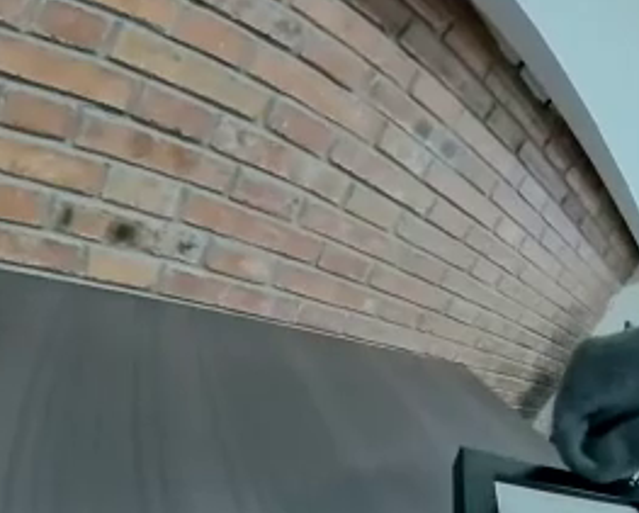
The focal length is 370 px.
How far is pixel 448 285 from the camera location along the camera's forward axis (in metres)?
0.886

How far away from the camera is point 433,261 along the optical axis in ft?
2.785

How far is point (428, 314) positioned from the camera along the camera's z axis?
0.898 meters

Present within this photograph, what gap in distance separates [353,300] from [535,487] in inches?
27.53

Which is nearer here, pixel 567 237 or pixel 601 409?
pixel 601 409

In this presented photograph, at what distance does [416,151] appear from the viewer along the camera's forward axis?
74.9cm

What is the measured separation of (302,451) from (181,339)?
0.259 meters

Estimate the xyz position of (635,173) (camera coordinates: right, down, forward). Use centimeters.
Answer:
(77.8, -29.5, 77.3)

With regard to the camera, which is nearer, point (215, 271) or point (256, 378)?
point (256, 378)

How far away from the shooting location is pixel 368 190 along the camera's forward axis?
2.441 feet

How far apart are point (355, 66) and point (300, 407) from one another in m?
0.554

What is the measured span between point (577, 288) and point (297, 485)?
118.6 centimetres

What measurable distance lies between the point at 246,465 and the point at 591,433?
1.130ft

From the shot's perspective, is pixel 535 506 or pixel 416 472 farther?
pixel 416 472

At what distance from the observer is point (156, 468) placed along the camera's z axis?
12.81 inches

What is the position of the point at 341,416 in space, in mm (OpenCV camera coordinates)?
(20, 227, 515)

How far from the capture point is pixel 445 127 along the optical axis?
0.751m

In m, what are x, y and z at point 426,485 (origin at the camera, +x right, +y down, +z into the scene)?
(0.120, 0.295, 0.409)

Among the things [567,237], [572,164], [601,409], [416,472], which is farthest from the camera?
[567,237]

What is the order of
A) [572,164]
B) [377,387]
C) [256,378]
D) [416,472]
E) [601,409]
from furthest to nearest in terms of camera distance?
[572,164] > [377,387] > [256,378] > [416,472] > [601,409]

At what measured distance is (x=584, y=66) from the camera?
0.616 m

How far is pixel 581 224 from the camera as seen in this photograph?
98.6cm

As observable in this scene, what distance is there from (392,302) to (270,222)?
1.063 feet
